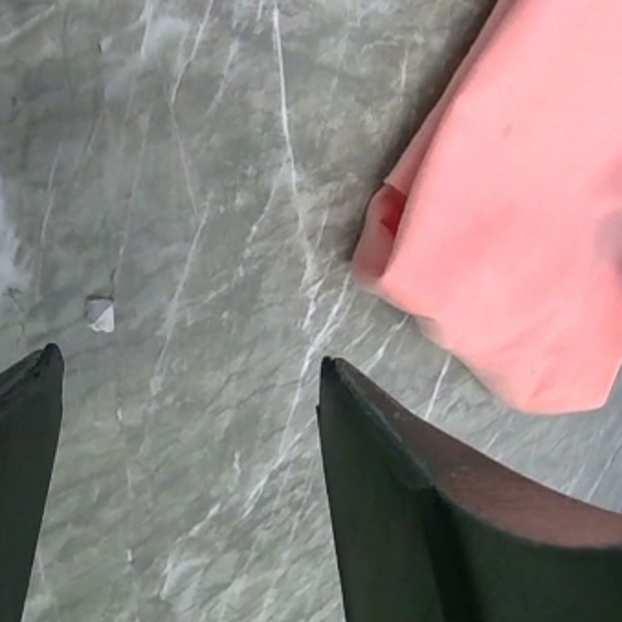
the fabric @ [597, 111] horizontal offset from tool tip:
171 mm right
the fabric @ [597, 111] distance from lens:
315 mm
